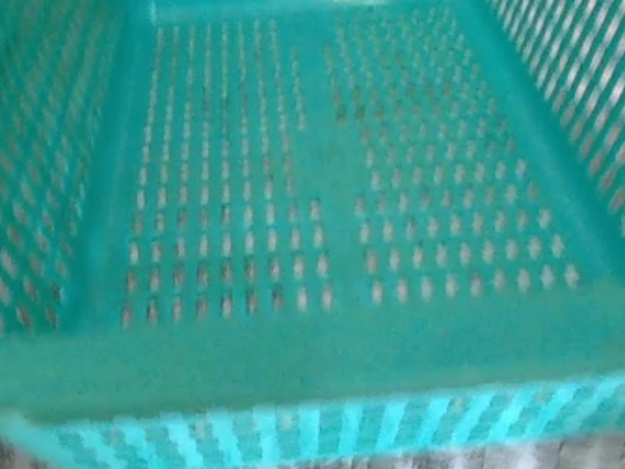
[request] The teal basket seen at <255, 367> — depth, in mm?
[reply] 122 millimeters.
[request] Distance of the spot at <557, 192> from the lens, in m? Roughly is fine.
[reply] 0.30 meters.
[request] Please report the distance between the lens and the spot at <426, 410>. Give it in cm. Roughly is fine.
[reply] 18 centimeters.
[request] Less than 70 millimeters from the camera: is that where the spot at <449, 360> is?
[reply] No.
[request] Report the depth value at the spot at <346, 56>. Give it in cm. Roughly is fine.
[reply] 37 centimeters.
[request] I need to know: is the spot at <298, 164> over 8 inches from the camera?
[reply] Yes.
